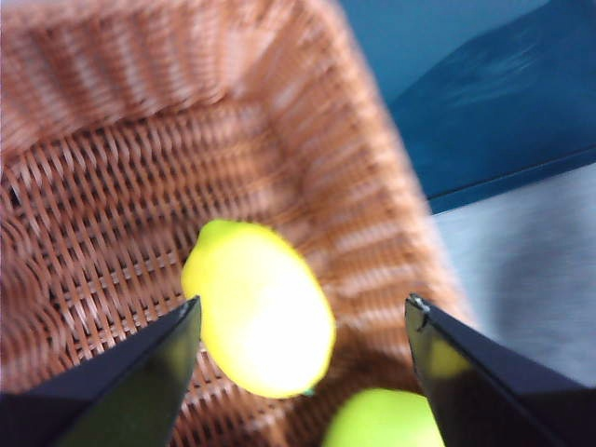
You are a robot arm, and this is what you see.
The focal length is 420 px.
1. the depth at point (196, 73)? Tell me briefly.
8.8 inches.
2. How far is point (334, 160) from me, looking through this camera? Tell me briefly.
8.5 inches or so.
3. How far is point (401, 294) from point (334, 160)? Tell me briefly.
I'd say 2.9 inches.
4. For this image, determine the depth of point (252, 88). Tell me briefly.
9.5 inches.
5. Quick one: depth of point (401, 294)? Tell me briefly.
8.1 inches or so.
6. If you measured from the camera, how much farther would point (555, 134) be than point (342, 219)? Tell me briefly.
Point (555, 134) is 3.3 inches farther back.
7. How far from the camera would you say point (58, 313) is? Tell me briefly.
About 7.5 inches from the camera.
